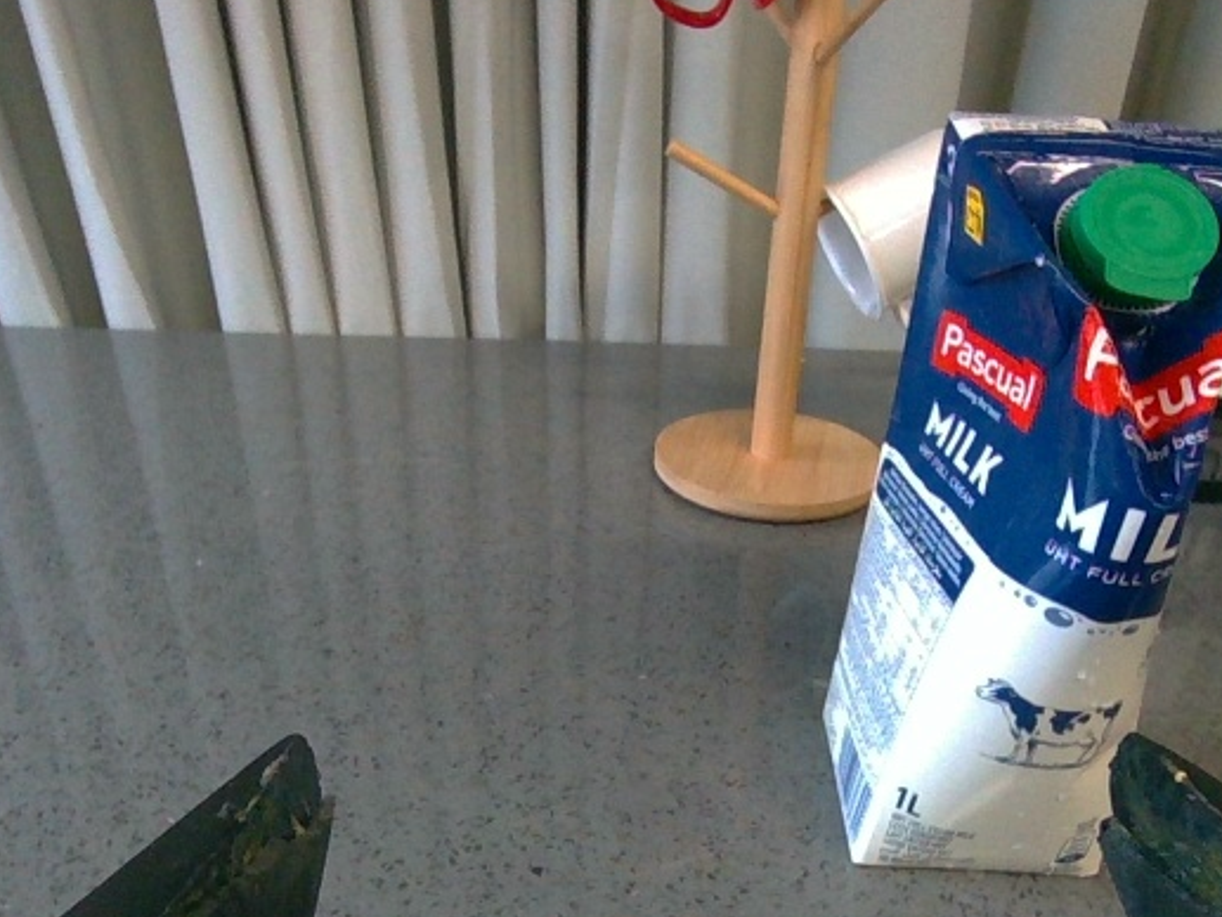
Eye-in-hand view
The span of the milk along its longest direction is 20.0 centimetres.
The camera sees the milk at a depth of 20.9 centimetres.
